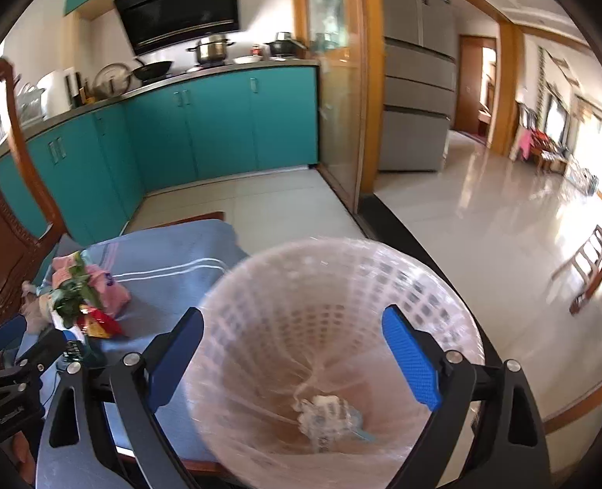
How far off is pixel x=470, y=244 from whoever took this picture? 41.4 in
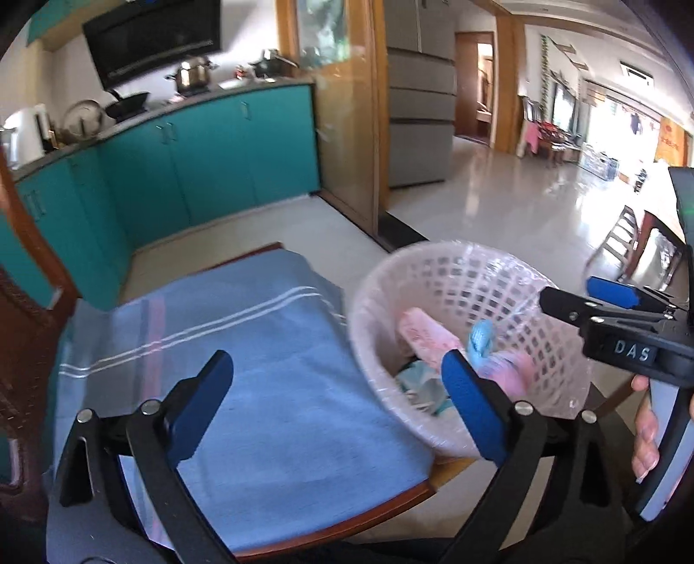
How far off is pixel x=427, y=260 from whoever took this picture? 13.0 in
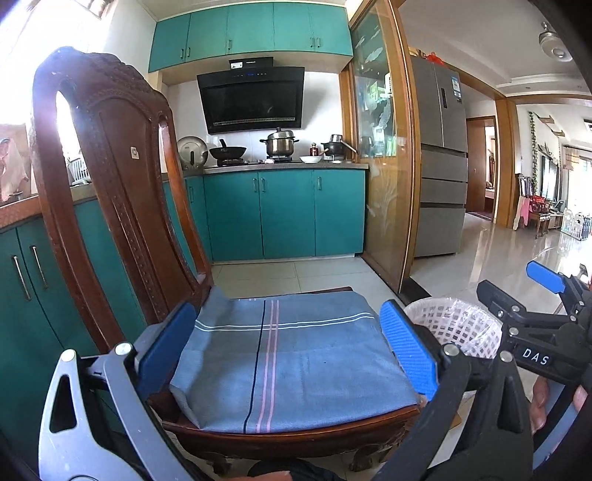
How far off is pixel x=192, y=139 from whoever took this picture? 67.3 in
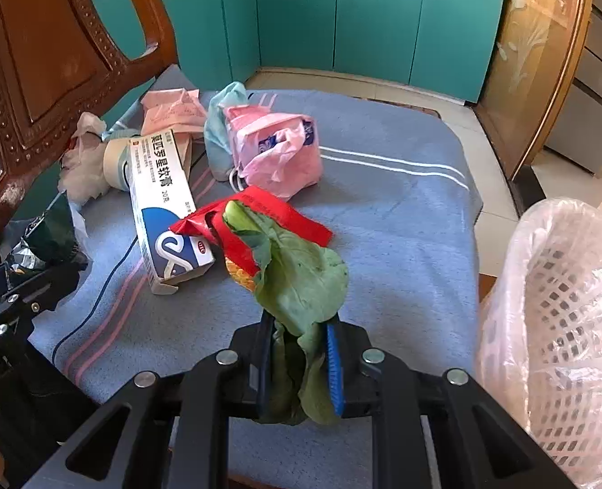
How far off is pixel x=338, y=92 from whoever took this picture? 48.9 in
